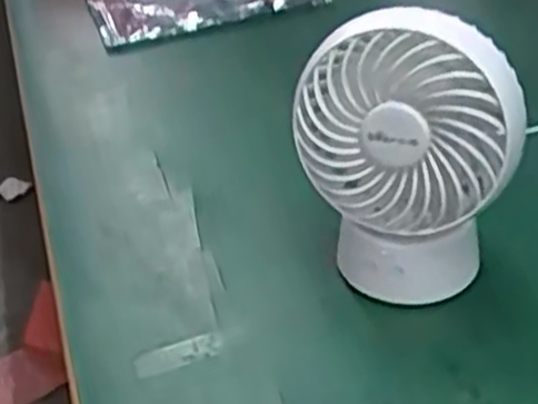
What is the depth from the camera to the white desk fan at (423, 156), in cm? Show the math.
Edges: (408, 6), (408, 305)
Physical span parallel to the image plane ≈ 15.6 cm
Span in pixels = 305 - 6 = 299 px
Focal length ≈ 840 px
Depth = focal length * physical span / span in pixels = 840 * 15.6 / 299 = 43.8 cm
